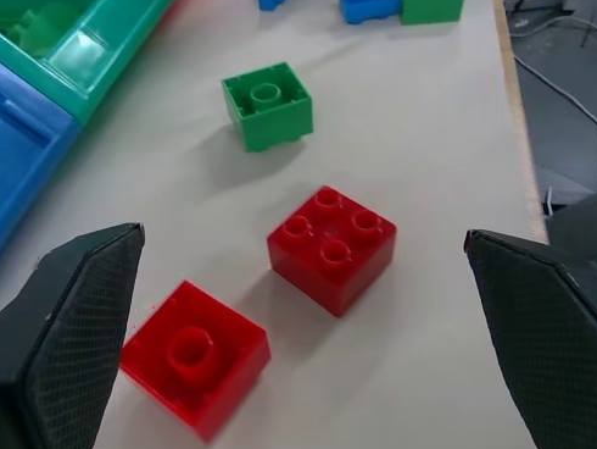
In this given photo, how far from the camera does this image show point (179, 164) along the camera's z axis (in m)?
0.225

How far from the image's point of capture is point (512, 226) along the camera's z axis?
0.188m

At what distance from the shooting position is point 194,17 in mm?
305

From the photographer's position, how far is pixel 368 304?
0.173 metres

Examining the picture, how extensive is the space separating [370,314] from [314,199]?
45 mm

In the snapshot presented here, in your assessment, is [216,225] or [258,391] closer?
[258,391]

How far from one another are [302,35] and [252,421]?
21.8 centimetres

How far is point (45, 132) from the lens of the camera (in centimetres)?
17.7

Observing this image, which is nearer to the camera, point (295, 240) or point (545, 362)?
point (545, 362)

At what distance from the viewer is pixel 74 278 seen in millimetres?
70

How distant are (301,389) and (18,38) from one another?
0.221m

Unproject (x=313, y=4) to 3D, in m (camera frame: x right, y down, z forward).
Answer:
(0.010, -0.140, 0.303)

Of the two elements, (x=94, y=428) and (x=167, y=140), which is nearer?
(x=94, y=428)

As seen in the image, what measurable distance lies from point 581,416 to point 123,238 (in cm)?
7.8

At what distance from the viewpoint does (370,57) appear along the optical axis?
263mm

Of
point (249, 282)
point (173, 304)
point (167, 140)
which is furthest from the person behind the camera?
point (167, 140)

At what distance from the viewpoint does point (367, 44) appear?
0.271 m

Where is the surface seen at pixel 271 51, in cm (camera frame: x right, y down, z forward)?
(-1.6, -9.9, 27.4)

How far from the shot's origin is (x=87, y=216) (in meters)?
0.208

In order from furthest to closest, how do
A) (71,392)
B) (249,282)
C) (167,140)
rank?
(167,140) → (249,282) → (71,392)

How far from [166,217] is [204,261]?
3.1 cm

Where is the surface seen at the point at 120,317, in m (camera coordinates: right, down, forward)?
(-0.033, 0.017, 0.087)

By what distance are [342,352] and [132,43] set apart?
17.6 centimetres
